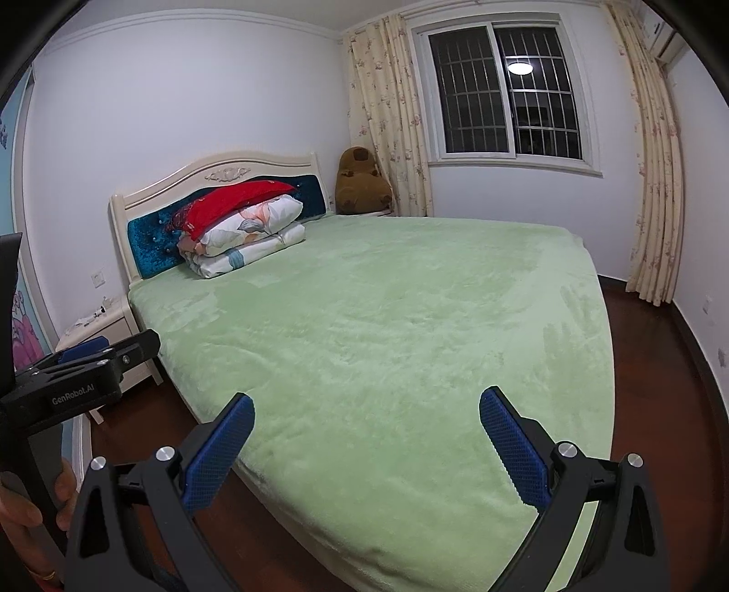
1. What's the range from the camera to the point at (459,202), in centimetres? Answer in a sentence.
From the lens, the point at (459,202) is about 224.2 cm away.
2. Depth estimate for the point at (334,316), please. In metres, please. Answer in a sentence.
The point at (334,316) has a depth from the camera of 0.637 m.
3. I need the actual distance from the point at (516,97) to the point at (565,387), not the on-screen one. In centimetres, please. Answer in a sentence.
The Euclidean distance from the point at (516,97) to the point at (565,387) measures 261.9 cm.
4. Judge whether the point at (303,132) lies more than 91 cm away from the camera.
Yes.
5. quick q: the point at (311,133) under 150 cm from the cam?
No.
